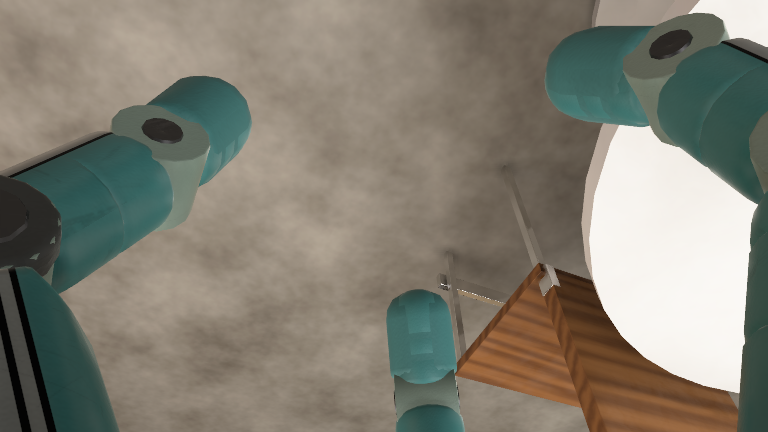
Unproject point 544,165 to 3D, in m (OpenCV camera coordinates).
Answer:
(0.471, -0.148, 1.691)

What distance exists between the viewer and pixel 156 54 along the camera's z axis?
1.447 metres

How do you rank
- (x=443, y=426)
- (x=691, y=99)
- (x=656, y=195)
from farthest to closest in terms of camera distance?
(x=656, y=195) → (x=443, y=426) → (x=691, y=99)

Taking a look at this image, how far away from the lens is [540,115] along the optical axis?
1.587 meters

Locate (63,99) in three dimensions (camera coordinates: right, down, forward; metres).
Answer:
(-0.844, -0.307, 1.516)

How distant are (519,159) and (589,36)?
5.284ft

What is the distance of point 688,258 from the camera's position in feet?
3.012

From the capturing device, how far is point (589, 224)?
2.872 ft

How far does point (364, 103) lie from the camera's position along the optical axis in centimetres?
154.9

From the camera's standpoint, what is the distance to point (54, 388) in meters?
0.058

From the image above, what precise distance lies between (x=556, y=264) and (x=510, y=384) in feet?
1.716

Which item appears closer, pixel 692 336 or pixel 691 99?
pixel 691 99

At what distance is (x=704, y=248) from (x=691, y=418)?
41.8 centimetres

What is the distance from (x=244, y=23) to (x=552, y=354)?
1.146 metres

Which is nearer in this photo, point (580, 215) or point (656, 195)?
point (656, 195)

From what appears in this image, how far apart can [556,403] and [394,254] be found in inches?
44.02

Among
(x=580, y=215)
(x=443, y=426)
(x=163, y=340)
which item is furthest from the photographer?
(x=163, y=340)

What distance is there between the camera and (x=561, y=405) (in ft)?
8.069

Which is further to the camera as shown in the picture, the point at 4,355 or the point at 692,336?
the point at 692,336

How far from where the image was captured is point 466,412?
2471mm

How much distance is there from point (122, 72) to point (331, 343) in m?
1.188

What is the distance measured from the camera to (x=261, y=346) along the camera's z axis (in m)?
2.160

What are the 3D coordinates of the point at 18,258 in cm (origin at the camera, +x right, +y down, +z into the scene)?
(-4.3, 0.5, 6.7)
